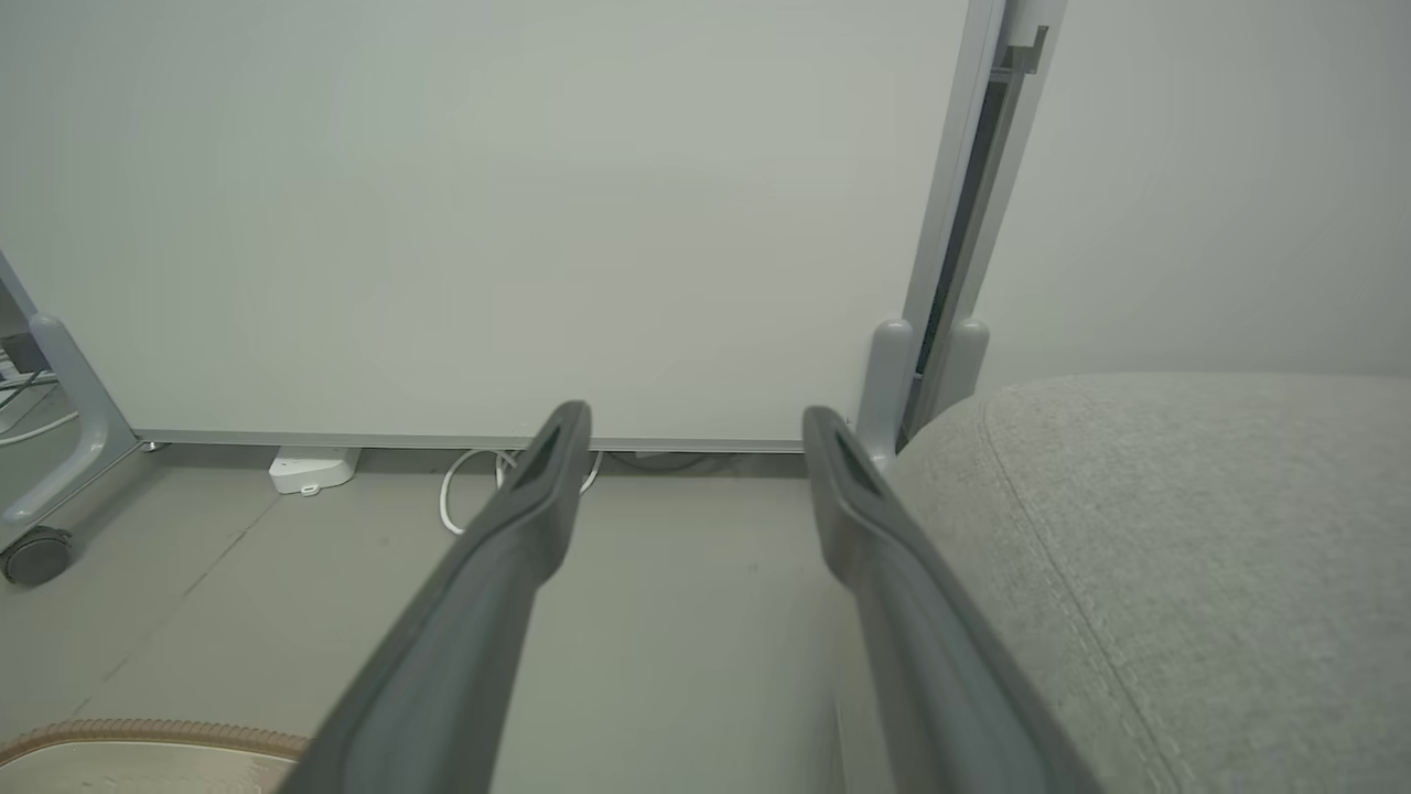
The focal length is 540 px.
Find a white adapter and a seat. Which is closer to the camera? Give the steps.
White adapter: at (311, 469), depth: about 67.2 cm
Seat: at (1213, 529), depth: about 17.5 cm
Compare the depths: 17.5 < 67.2
Answer: seat
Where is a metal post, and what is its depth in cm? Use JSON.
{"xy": [937, 332], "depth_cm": 56.3}
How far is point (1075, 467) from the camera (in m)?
0.217
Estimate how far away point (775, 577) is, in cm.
57.6
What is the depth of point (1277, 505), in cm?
17.7
